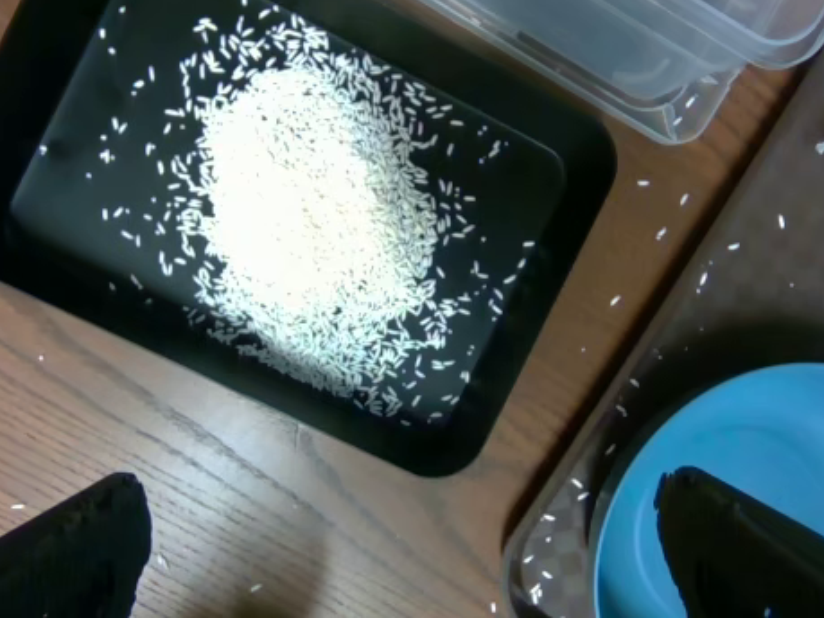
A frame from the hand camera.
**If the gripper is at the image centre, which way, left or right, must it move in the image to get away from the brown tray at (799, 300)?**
left

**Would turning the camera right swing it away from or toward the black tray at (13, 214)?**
away from

